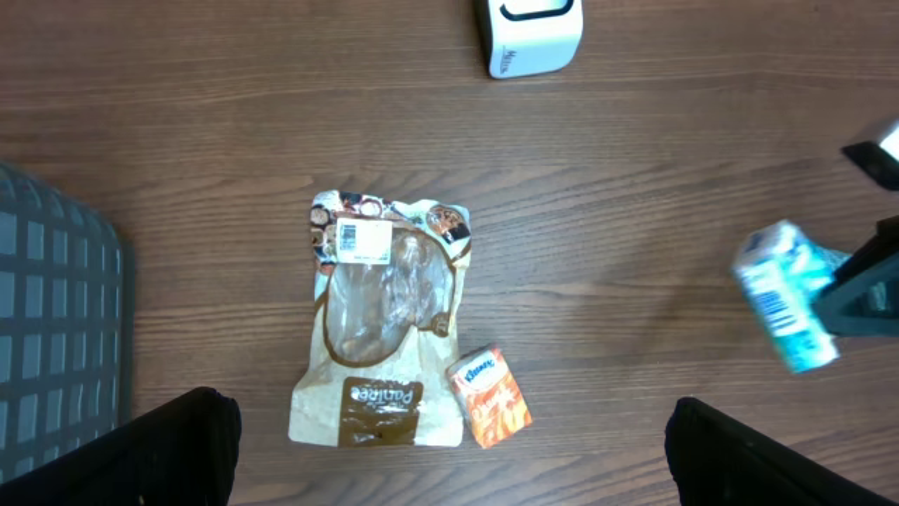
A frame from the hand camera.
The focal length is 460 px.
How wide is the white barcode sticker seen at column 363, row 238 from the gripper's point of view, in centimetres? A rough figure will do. 5 centimetres
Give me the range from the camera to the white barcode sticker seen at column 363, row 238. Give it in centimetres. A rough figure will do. 41 centimetres
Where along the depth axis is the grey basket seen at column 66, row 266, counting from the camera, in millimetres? 313 millimetres
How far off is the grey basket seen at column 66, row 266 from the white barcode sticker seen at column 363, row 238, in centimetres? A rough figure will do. 21 centimetres
